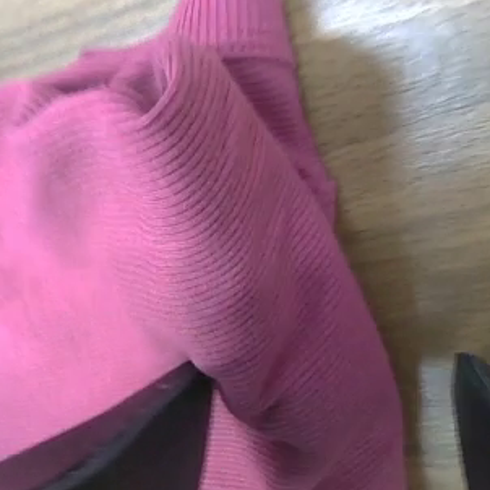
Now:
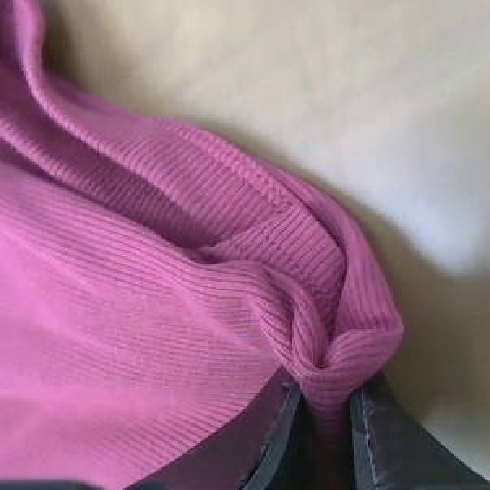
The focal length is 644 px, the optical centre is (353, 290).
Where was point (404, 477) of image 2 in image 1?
on the gripper
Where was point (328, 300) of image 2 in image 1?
moved
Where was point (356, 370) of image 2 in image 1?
moved
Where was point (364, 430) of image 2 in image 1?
on the gripper
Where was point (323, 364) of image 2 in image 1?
moved
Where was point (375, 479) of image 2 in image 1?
on the gripper
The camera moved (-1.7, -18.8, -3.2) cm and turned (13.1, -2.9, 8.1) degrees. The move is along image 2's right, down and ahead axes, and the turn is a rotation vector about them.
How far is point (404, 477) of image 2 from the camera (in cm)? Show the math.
In image 1: it moves with the camera, so can't triangulate
Depth ~ 7.9 cm
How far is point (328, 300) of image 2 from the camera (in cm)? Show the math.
In image 1: it moved, so can't triangulate
Depth ~ 14.4 cm
